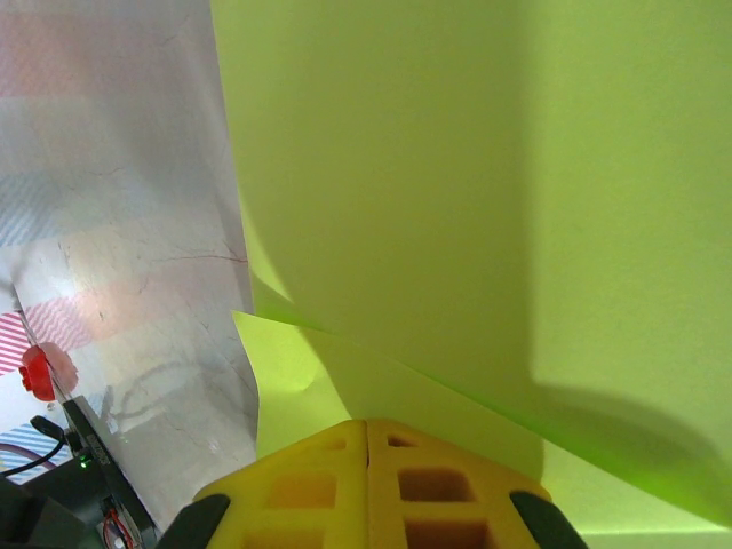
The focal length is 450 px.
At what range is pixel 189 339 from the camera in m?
0.155

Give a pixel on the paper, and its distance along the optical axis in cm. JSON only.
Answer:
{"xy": [458, 172], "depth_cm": 6.1}

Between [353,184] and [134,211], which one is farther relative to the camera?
[134,211]

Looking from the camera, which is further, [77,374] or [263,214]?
[77,374]

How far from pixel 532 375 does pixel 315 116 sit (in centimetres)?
5.4

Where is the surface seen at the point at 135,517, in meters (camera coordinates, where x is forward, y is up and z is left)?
(0.347, -0.188, 0.176)

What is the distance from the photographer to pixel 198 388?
164 mm

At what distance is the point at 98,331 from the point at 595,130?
0.920 feet

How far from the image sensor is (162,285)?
0.158 m

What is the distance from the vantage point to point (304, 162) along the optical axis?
0.272 ft

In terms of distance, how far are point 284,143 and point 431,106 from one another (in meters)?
0.035

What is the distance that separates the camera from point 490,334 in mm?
65

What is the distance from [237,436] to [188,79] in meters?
0.111

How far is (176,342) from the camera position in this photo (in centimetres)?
16.6

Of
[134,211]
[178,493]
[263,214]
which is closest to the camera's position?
[263,214]

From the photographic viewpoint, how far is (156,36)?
108 mm

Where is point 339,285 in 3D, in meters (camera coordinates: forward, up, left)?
(0.086, -0.002, 0.004)

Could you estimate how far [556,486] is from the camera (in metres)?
0.065
